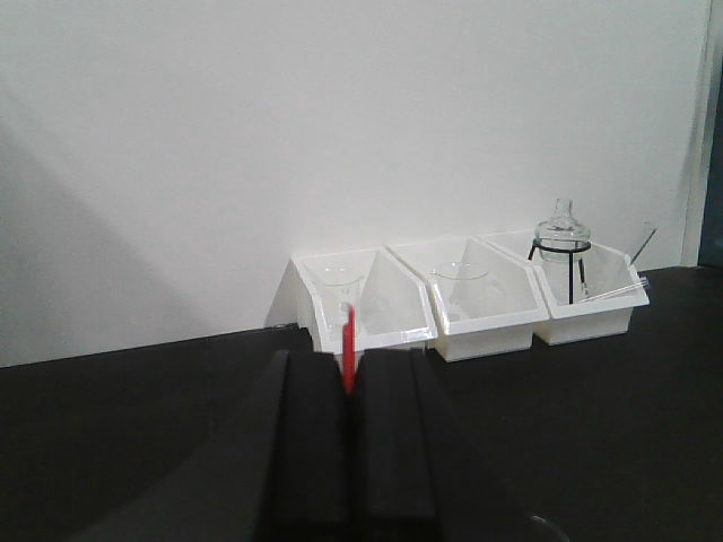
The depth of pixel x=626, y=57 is 93.4 cm.
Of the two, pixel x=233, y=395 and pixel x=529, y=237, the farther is pixel x=529, y=237.
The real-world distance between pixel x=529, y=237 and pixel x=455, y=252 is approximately 13.8 cm.
